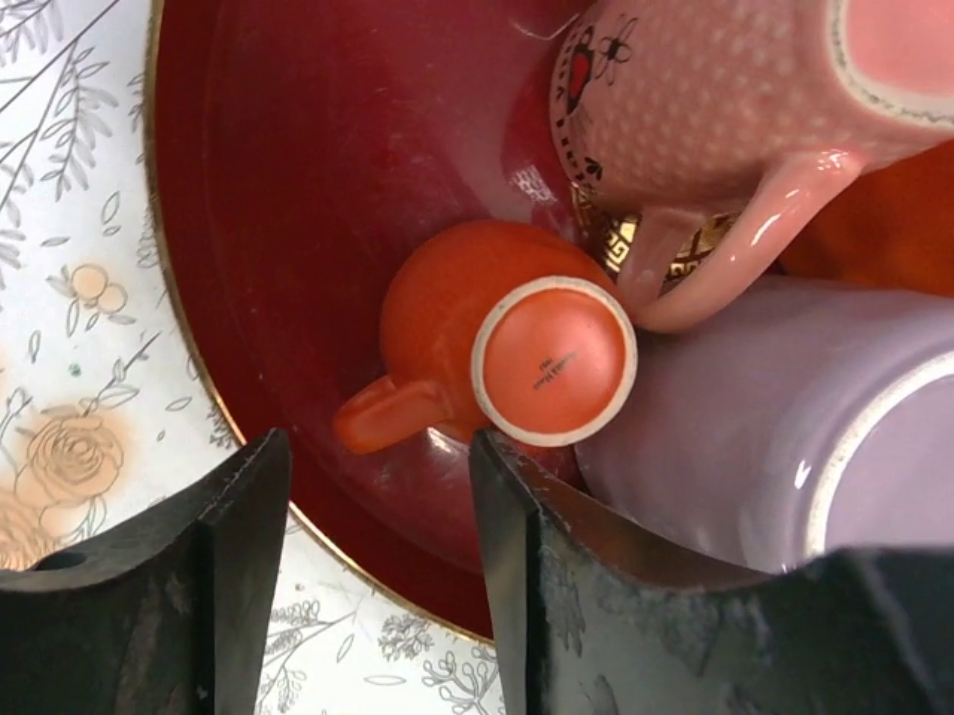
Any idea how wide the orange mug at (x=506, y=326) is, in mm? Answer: 60 millimeters, roughly.
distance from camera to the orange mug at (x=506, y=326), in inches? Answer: The orange mug at (x=506, y=326) sits about 5.4 inches away.
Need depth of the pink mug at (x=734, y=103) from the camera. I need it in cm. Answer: Approximately 12.3 centimeters.
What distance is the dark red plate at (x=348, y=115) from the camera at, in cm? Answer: Roughly 18.0 centimeters from the viewpoint.
